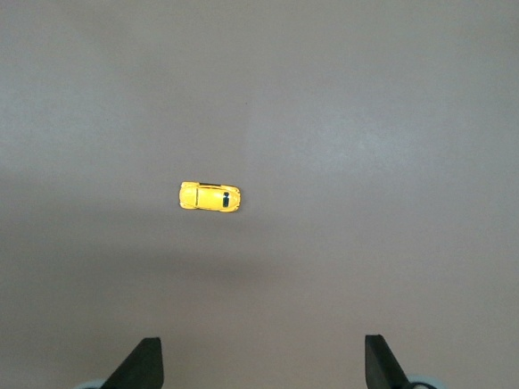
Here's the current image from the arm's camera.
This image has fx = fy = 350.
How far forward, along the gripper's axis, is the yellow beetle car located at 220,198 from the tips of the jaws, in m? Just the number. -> 0.428
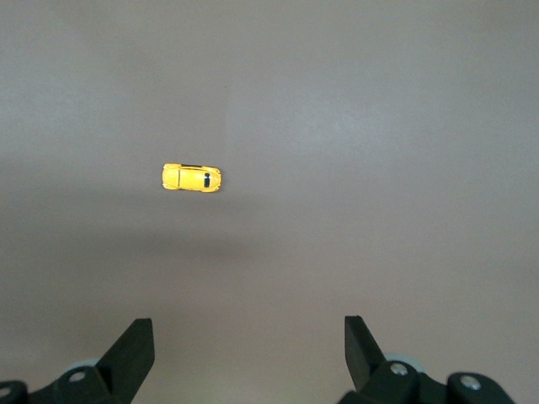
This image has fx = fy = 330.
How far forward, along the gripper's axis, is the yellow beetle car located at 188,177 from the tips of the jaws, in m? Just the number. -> 0.416
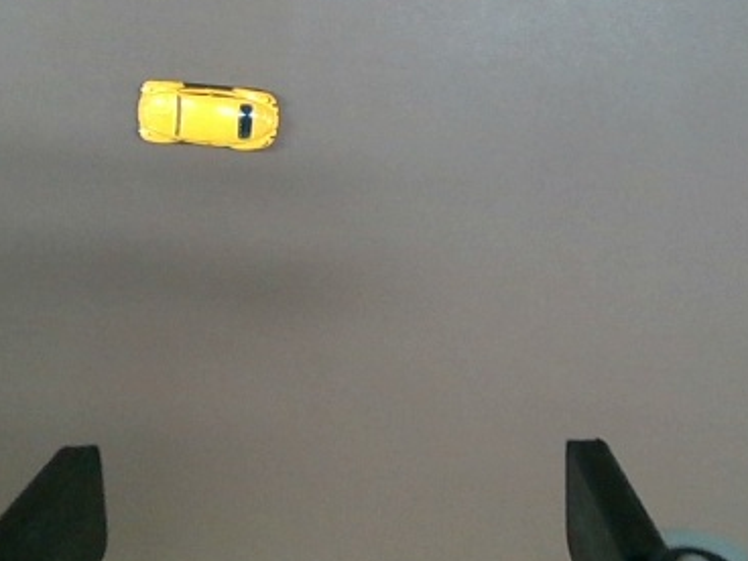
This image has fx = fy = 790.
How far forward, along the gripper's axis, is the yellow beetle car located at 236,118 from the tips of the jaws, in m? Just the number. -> 0.422
